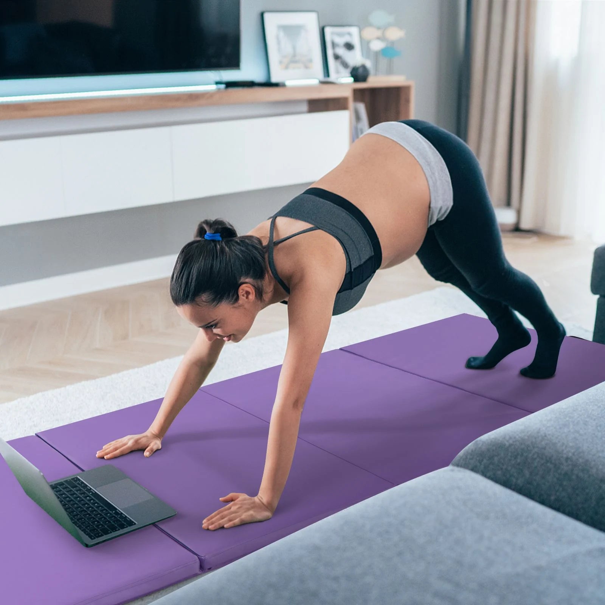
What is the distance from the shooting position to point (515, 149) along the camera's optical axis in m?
4.76

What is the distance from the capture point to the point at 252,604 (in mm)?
851

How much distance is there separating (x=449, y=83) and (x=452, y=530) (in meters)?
4.45

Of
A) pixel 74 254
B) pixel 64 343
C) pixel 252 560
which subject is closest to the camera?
pixel 252 560

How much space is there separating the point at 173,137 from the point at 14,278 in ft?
3.21

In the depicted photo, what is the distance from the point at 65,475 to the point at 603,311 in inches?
69.7

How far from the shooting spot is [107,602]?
1227 mm

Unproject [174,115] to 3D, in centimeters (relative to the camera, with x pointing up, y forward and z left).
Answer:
(93, 378, 64)

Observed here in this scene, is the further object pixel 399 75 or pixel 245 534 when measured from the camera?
pixel 399 75

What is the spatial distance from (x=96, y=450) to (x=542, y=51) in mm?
3859

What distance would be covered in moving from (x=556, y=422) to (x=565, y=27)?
3842 millimetres

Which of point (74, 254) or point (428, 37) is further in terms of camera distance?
point (428, 37)

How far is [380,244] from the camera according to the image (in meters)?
1.72

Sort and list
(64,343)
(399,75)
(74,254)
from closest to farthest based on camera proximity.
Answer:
(64,343), (74,254), (399,75)

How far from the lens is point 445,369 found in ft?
7.25

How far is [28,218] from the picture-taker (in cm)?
320

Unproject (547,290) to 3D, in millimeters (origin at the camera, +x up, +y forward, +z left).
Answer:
(55, 3617, -1167)

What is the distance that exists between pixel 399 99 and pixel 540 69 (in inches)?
37.2

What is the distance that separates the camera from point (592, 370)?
2.16 metres

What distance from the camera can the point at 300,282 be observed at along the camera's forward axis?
1.49 meters

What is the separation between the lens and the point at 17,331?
3.13m

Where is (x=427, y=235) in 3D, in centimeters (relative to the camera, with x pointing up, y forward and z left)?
(18, 205, -34)
